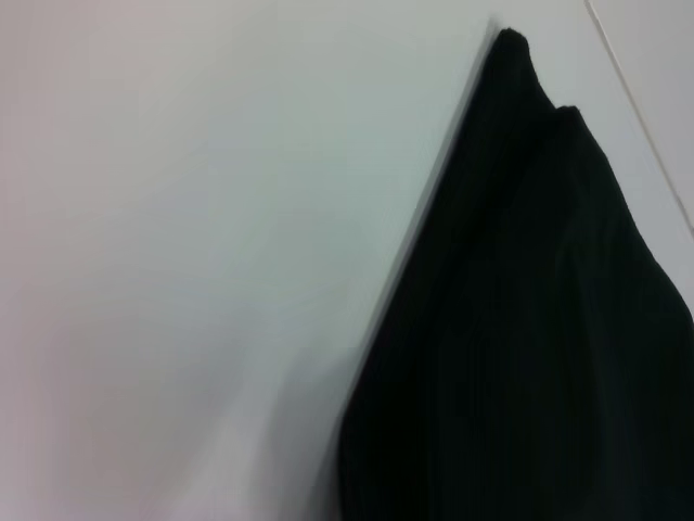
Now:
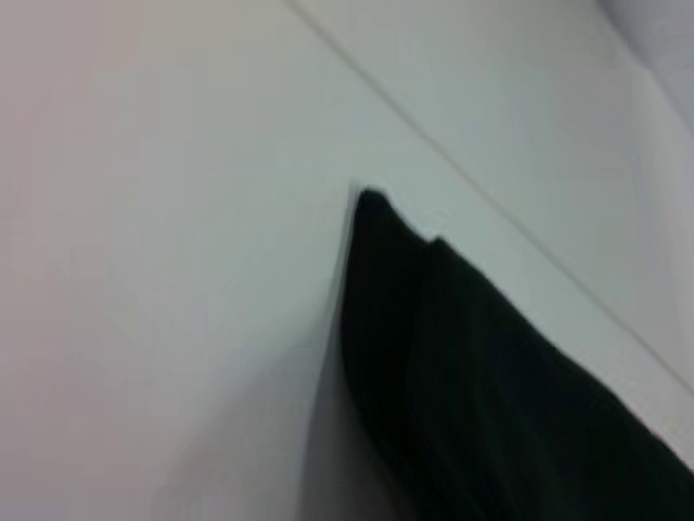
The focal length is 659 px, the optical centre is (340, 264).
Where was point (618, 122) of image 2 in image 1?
out of view
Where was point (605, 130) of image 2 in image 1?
out of view
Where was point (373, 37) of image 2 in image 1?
out of view
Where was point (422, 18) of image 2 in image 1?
out of view
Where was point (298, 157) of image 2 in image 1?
out of view
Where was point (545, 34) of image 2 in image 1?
out of view
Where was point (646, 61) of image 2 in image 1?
out of view
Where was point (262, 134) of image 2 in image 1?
out of view
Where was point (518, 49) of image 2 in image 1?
out of view
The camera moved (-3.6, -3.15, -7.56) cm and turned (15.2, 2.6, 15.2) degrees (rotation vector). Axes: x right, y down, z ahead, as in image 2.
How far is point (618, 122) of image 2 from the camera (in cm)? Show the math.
Match in image 1: out of view, so can't triangulate
Estimated depth ~ 70.9 cm
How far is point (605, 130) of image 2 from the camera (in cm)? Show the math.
Match in image 1: out of view, so can't triangulate
Estimated depth ~ 65.6 cm
